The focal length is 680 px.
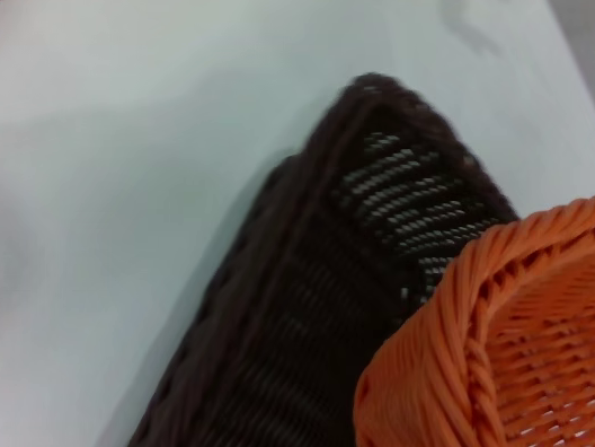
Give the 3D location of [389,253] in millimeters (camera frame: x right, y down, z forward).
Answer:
(62, 20, 462)

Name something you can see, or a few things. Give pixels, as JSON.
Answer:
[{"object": "orange basket", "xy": [529, 369]}]

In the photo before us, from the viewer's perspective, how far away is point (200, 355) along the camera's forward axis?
0.264 metres

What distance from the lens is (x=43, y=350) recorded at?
1.027 feet

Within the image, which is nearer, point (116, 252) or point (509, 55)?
point (116, 252)

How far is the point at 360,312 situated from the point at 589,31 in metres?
0.511

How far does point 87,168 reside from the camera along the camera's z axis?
33.4 cm

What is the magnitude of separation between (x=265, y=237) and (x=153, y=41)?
13.9 cm

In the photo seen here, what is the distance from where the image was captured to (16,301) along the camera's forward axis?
307 mm

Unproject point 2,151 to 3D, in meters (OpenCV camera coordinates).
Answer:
(-0.132, -0.032, 0.309)

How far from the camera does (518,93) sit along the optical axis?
23.86 inches

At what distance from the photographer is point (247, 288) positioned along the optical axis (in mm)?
278

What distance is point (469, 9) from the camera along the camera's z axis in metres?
0.564

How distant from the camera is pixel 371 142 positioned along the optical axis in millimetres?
386

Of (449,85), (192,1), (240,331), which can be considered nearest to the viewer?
(240,331)

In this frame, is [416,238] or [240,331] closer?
[240,331]

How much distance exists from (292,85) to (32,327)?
0.212m

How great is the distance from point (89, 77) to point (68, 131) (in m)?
0.030
